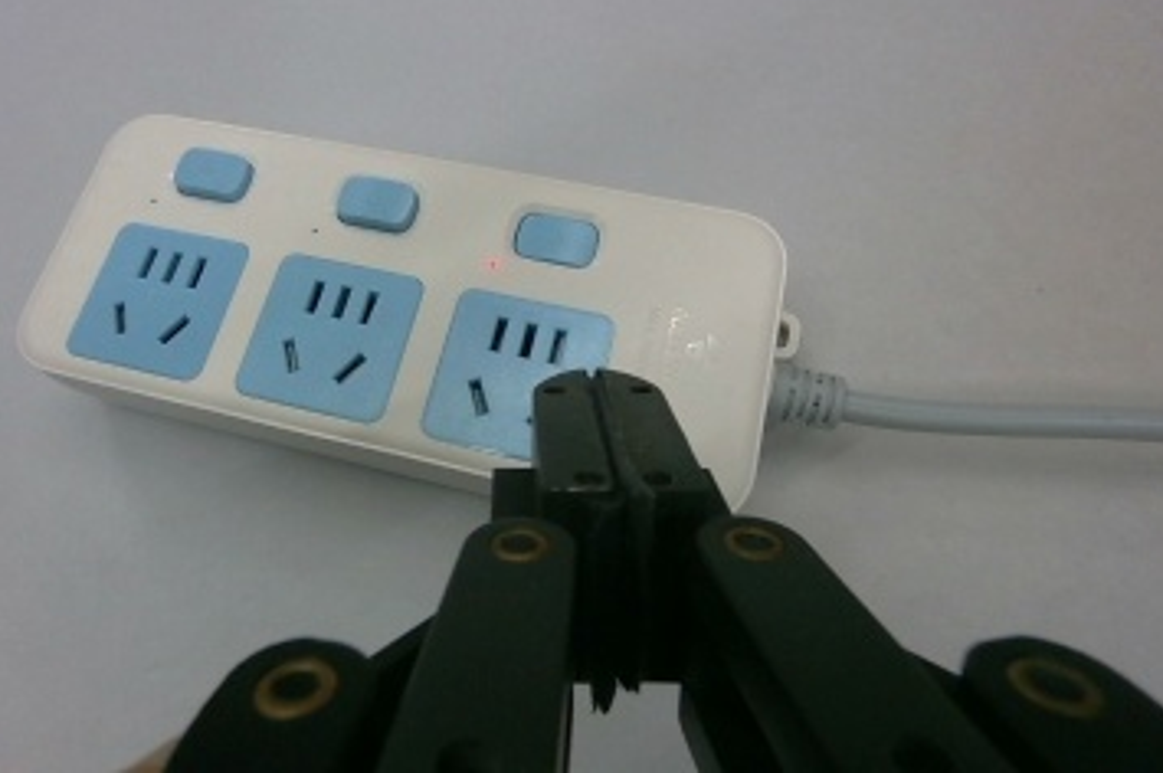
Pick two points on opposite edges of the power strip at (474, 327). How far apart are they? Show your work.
Physical size ≈ 16.5 cm
Edge pixels: (52, 255), (769, 378)
Apparent size = √((769 − 52)² + (378 − 255)²) = 727 px
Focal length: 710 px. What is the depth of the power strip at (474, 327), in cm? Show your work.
Distance = focal length × physical size / apparent size = 710 × 16.5 / 727 = 16.1 cm
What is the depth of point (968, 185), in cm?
18.8
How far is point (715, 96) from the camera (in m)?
0.202
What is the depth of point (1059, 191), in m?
0.186
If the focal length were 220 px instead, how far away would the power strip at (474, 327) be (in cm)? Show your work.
Distance = focal length × physical size / apparent size = 220 × 16.5 / 727 = 5.0 cm
